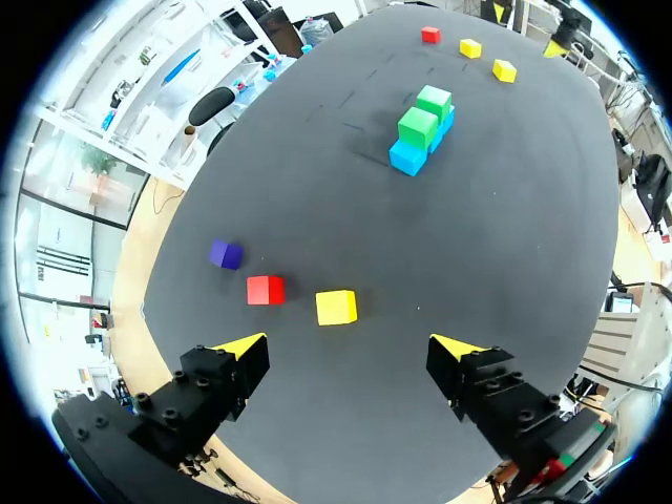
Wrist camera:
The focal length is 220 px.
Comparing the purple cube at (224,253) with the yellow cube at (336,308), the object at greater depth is the purple cube.
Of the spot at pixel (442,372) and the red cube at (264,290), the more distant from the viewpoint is the red cube at (264,290).
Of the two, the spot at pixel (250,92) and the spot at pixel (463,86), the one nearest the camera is the spot at pixel (463,86).
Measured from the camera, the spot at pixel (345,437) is 193 millimeters away.
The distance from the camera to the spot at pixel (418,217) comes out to 216 millimeters.
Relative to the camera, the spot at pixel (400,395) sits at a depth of 189 millimeters.
